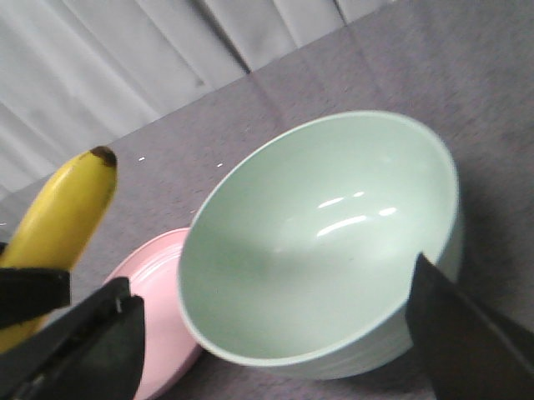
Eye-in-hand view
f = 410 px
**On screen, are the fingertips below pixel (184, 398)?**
no

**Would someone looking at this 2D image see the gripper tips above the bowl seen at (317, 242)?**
no

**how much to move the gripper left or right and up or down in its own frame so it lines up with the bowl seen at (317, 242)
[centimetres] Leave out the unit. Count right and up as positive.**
+4.2, -9.7

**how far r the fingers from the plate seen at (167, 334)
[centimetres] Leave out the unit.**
32.2

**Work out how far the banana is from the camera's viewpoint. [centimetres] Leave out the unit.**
23.0

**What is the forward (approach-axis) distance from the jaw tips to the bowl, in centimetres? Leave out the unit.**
22.3

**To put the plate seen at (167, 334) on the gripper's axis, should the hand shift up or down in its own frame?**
down

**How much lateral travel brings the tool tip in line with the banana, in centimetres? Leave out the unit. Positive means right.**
-11.6

